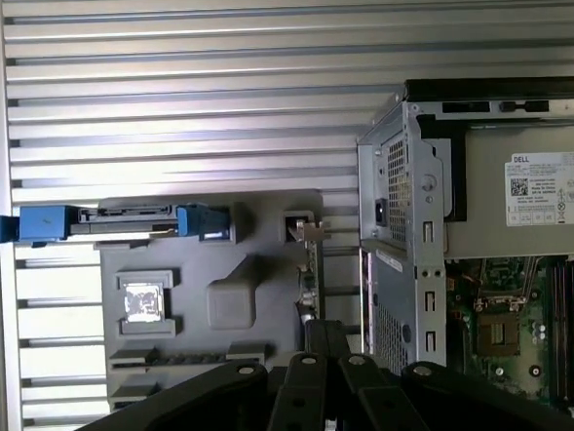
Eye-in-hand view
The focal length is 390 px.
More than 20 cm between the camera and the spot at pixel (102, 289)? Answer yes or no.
yes
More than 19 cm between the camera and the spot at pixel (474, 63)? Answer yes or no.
yes
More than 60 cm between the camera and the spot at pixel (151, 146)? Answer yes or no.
no
